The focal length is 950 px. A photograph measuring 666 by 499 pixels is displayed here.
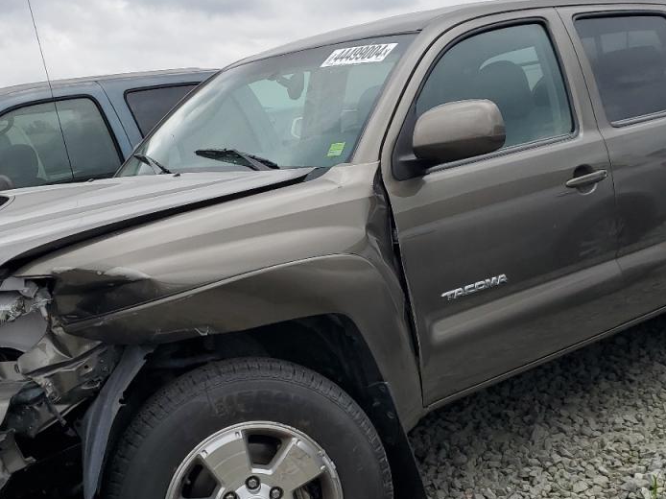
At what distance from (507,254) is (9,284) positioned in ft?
5.54

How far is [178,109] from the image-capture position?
4.13 meters

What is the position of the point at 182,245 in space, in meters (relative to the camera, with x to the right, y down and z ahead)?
(-0.41, -0.01, 2.60)

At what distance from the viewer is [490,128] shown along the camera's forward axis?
301cm

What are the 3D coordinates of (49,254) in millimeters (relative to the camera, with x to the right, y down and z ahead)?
(-736, 15, 2488)

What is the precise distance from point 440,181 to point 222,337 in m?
0.93

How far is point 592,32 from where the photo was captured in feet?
13.1

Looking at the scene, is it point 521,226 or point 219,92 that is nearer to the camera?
point 521,226

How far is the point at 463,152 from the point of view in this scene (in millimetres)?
3001

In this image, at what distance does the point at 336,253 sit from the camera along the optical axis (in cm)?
283

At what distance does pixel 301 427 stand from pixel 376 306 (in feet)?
1.51

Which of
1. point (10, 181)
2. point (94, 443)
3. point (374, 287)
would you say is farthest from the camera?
point (10, 181)

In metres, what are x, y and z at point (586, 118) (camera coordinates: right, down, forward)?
(1.00, -0.51, 3.74)

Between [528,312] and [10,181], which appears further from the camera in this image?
[10,181]

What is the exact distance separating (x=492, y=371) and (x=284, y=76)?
1400 millimetres

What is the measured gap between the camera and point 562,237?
3513 mm

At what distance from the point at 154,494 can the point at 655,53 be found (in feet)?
9.90

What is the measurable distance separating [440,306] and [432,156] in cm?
50

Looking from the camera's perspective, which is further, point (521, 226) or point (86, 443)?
point (521, 226)

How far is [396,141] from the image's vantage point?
3170mm

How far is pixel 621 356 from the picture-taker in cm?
494

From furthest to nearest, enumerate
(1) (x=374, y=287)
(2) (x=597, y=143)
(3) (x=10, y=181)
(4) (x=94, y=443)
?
(3) (x=10, y=181)
(2) (x=597, y=143)
(1) (x=374, y=287)
(4) (x=94, y=443)

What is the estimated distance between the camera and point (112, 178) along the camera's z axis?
144 inches
